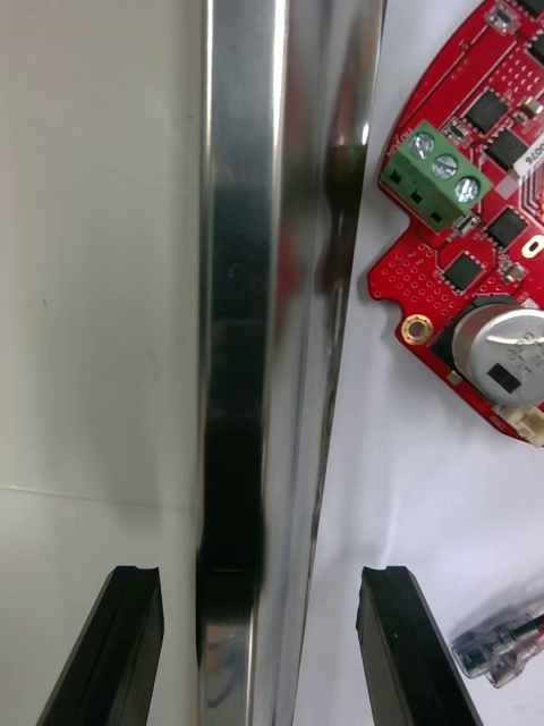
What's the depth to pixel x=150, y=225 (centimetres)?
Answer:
9.2 cm
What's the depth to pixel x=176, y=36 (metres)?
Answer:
0.082 m
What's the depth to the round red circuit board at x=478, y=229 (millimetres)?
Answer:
82 mm
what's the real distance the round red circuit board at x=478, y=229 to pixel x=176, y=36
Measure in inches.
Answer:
2.6 in
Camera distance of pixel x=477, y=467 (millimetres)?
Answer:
102 mm
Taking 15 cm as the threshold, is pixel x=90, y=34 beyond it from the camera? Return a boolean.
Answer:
false
